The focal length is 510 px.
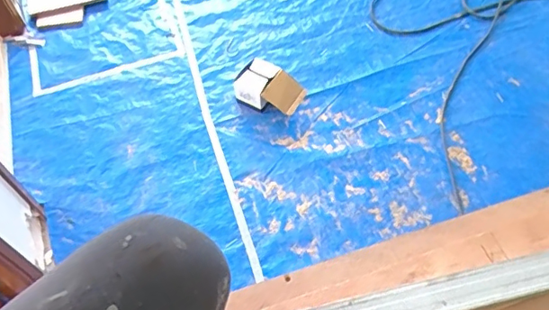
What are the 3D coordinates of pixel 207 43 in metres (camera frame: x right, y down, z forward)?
(-0.247, -0.409, 1.887)

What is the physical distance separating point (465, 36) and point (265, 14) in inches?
29.11

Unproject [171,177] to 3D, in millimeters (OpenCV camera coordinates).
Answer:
(-327, 70, 1625)

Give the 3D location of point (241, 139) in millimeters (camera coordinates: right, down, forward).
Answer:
(-108, -52, 1690)

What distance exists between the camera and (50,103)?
1.81 meters

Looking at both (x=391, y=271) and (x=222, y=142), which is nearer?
(x=391, y=271)

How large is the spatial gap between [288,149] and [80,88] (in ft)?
2.60

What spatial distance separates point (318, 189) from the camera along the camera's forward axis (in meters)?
1.57

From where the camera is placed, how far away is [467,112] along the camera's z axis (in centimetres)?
169.7

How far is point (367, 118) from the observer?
171.0cm

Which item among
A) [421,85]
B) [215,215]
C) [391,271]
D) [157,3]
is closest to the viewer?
[391,271]

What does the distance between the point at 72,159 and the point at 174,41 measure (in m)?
0.57

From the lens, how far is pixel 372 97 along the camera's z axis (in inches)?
68.92

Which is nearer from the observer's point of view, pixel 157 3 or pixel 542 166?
pixel 542 166

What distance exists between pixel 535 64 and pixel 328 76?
2.318 feet

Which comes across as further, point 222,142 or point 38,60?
point 38,60

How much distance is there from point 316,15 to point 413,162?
27.39 inches

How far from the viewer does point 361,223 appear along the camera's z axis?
151.4 centimetres

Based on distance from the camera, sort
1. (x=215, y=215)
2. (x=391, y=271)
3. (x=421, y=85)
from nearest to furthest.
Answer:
(x=391, y=271) < (x=215, y=215) < (x=421, y=85)

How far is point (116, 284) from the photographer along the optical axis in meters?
0.35

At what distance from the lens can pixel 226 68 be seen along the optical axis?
184.7 centimetres

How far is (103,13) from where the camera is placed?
76.74 inches

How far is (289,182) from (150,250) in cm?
123.7
